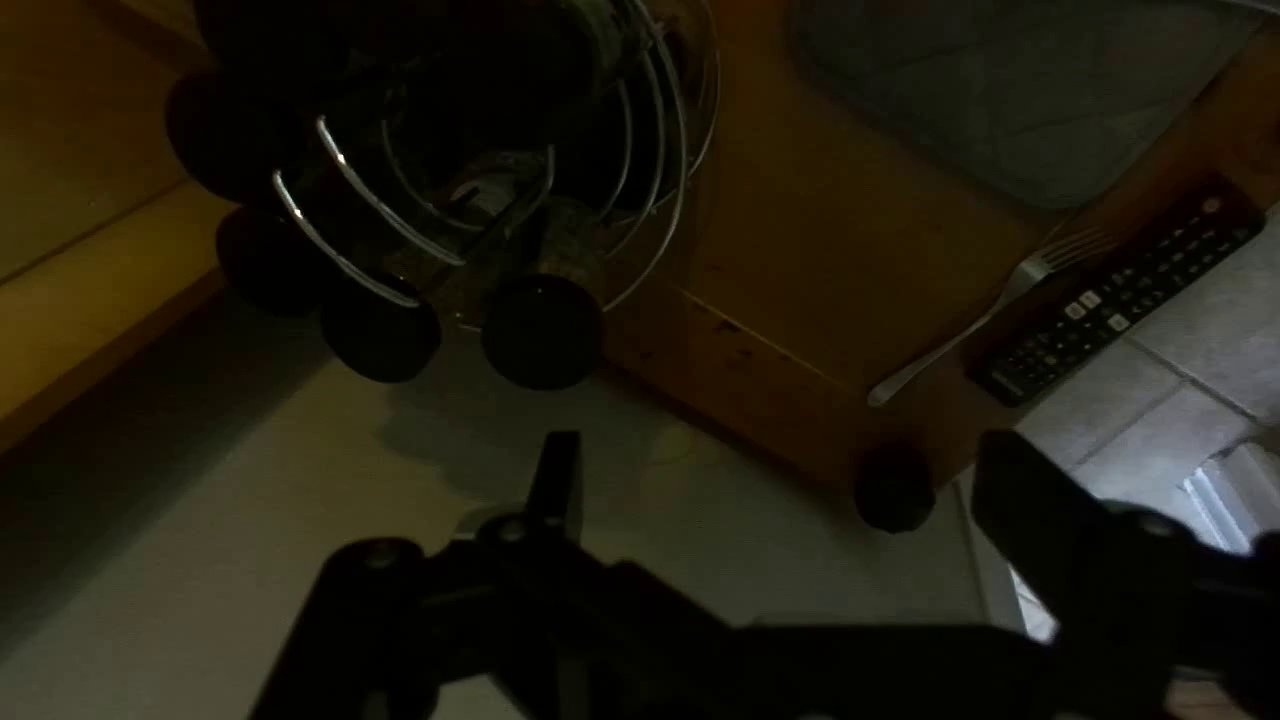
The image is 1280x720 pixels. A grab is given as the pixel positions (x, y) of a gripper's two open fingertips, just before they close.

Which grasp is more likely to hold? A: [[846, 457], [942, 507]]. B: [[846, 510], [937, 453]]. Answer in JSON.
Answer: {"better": "A", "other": "blocked"}

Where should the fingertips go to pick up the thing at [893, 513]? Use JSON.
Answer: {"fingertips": [[843, 457], [941, 509]]}

